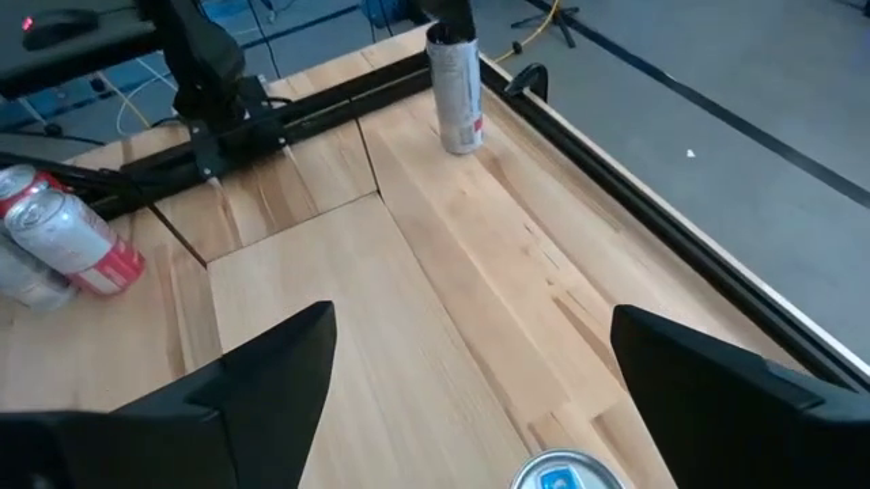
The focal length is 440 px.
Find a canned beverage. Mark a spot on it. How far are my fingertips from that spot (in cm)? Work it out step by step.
Where the fingertips would meet: pixel (485, 319), depth ≈ 10.9 cm
Canned beverage: pixel (59, 230), depth ≈ 42.9 cm
Forward = object depth − fingertip depth = 42.9 − 10.9 = 32.0 cm
Right of the fingertips ≈ -38.8 cm
Down from the fingertips ≈ -3.2 cm
Distance = √(forward² + right² + down²) = √(32.0² + (-38.8)² + (-3.2)²) = 50.4 cm
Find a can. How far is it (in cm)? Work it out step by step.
Position in the image: (454, 55)
Edges: (432, 90), (479, 85)
Size in pixels = √((479 − 432)² + (90 − 85)²) = 47 px
Physical size ≈ 5.6 cm
Depth = focal length × physical size ÷ size in pixels = 440 × 5.6 ÷ 47 = 52.4 cm
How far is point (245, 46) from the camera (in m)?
2.627
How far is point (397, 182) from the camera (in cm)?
57.0
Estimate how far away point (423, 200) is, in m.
0.545
